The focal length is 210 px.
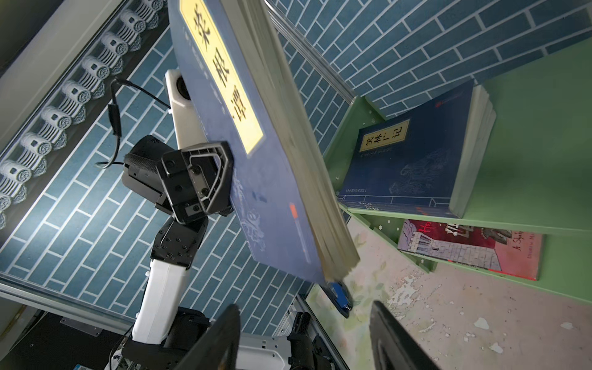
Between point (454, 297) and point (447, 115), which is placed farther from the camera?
point (454, 297)

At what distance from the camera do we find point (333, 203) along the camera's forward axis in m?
0.104

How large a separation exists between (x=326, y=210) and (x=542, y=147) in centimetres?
22.6

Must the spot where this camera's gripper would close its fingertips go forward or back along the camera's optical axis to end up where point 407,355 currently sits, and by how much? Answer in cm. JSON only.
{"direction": "back", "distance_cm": 3.6}

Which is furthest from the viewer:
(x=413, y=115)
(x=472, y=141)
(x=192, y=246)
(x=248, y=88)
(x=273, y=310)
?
(x=273, y=310)

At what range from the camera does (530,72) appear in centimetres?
23.6

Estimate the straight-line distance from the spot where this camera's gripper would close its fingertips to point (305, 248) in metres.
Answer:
0.028

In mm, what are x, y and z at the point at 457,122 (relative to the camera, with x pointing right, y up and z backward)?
(164, 70, -220)

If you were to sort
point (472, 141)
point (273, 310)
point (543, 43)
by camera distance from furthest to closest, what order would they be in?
point (273, 310), point (543, 43), point (472, 141)

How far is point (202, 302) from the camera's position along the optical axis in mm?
712

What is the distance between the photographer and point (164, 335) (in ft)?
1.197

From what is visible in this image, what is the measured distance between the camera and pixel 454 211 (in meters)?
0.206

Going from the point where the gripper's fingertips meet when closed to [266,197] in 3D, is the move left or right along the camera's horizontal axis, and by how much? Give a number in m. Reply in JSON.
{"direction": "left", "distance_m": 0.020}

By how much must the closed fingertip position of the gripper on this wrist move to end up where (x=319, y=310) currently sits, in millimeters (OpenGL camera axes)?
(64, -312, -599)

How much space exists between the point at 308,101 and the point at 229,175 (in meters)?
0.695

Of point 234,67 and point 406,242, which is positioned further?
point 406,242

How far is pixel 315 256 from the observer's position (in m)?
0.102

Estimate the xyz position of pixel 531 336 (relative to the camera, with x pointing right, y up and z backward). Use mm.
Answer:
(350, -202, -315)

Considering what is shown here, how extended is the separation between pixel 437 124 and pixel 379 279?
0.450 metres

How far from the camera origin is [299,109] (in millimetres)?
102

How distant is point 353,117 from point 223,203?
30.3 centimetres

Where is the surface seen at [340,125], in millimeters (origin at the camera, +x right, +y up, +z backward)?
(73, 115, -380)

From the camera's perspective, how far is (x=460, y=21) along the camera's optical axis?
0.449 metres

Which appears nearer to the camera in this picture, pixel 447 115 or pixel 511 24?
pixel 447 115

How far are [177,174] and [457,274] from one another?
53.3 centimetres

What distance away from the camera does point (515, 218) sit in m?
0.176

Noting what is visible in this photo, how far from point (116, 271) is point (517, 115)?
0.919 m
